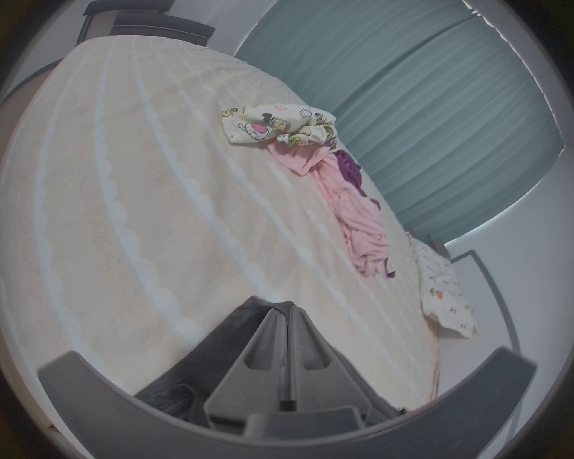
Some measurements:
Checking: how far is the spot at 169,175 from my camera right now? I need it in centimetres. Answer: About 13.6 centimetres
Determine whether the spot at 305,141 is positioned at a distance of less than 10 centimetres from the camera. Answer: No
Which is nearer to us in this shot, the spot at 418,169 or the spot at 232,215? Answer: The spot at 232,215
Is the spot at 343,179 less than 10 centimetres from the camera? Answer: No
